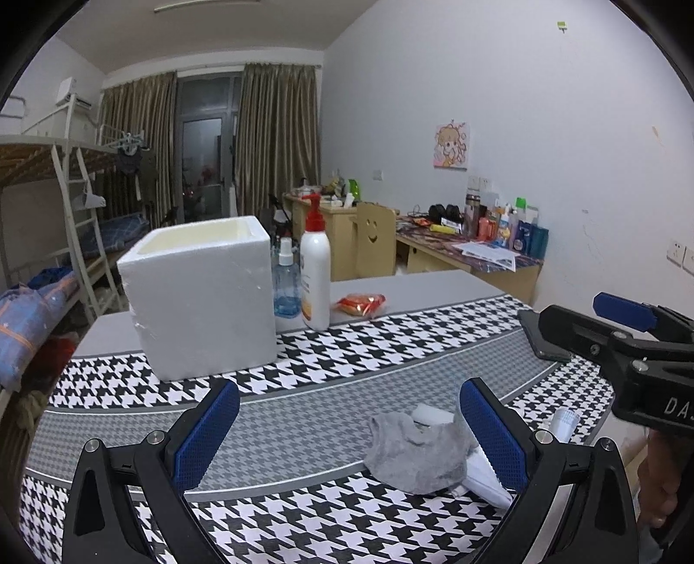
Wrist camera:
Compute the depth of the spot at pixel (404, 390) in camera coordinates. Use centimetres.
29.3 centimetres

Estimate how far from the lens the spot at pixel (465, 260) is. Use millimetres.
802 millimetres

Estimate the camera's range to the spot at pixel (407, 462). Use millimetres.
201 millimetres

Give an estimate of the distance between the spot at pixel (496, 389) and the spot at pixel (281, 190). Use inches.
146.0 inches

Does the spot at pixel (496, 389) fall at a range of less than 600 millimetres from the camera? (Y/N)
Y

